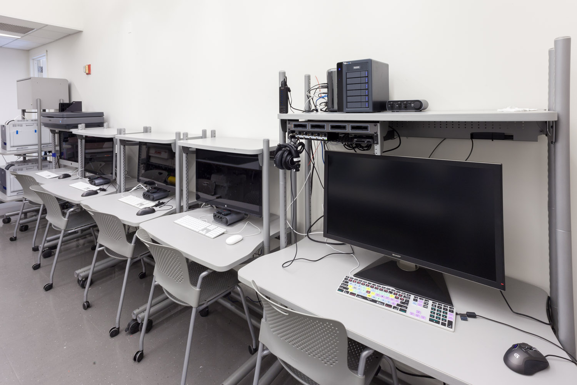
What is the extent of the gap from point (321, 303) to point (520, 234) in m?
0.97

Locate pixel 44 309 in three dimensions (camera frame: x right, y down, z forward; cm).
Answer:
(-194, 93, 247)

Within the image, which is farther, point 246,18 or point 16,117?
point 16,117

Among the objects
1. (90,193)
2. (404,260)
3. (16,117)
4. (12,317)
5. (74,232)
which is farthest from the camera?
(16,117)

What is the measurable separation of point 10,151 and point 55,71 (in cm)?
162

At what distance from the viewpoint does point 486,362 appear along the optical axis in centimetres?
95

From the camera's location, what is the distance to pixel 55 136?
4.18 metres

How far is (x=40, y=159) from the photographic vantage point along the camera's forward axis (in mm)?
4113

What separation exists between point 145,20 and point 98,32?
1180mm

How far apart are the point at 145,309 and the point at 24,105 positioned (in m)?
3.94

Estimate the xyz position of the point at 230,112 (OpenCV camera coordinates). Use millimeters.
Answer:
(-466, -650, 2525)

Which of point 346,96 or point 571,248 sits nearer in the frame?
point 571,248

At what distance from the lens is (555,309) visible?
110cm

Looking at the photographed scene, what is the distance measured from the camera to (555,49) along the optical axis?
3.32 ft

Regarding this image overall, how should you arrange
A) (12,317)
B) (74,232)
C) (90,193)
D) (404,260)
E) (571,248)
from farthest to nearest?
(74,232) → (90,193) → (12,317) → (404,260) → (571,248)

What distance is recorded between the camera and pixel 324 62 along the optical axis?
6.33ft

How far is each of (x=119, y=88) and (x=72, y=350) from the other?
9.42 ft

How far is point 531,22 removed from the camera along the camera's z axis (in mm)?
1282

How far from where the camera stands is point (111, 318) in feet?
7.73

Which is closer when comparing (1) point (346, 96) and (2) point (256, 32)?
(1) point (346, 96)

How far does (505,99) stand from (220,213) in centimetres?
174

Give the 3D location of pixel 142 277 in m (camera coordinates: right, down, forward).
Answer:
(-1.37, 0.80, 2.92)

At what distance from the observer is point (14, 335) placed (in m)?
2.18
